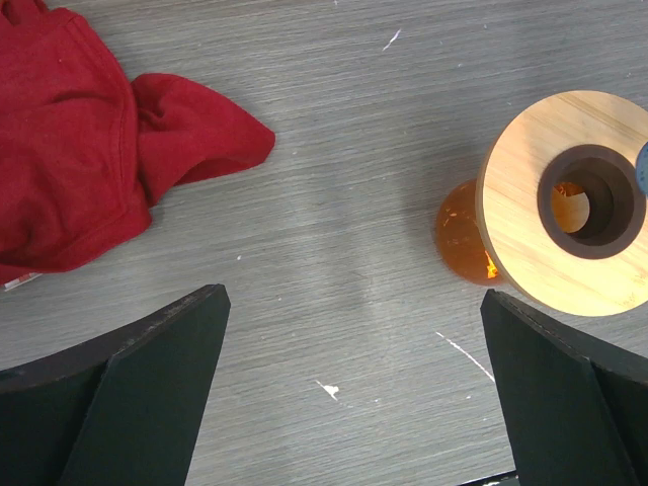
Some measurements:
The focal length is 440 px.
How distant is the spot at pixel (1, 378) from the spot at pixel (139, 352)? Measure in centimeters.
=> Approximately 2.3 centimeters
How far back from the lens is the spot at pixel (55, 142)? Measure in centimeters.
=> Approximately 30.3 centimeters
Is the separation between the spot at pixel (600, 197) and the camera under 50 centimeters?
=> Yes
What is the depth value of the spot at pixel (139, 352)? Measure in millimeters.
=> Approximately 94 millimeters
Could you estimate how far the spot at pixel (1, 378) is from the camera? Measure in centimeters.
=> Approximately 7.8 centimeters
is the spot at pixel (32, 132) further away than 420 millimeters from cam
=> No
